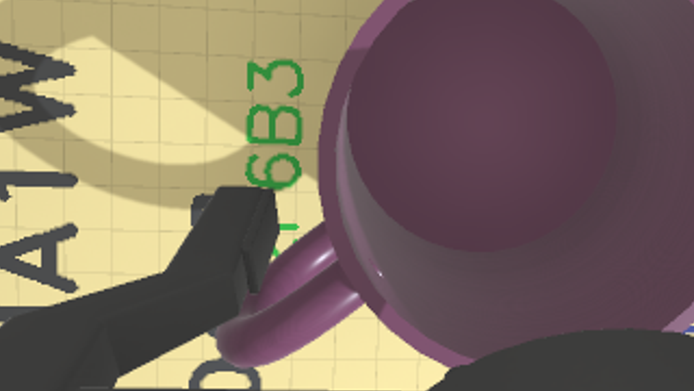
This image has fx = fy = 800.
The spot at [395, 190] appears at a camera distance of 21.7 cm.
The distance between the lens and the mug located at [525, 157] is 21.4 cm.
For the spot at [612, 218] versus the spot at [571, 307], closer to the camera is the spot at [571, 307].
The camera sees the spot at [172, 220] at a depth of 22.4 cm.
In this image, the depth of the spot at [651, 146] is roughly 18.4 cm.
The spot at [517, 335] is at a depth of 15.8 cm.
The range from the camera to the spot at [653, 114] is 18.2 cm.
